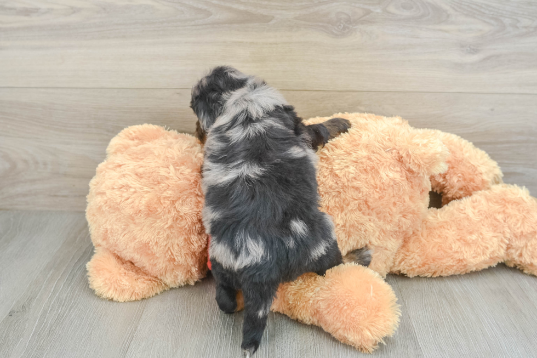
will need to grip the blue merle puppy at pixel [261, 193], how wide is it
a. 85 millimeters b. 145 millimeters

b. 145 millimeters

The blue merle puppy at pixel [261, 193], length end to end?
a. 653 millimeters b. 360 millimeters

b. 360 millimeters

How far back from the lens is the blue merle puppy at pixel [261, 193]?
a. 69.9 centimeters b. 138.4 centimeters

a. 69.9 centimeters

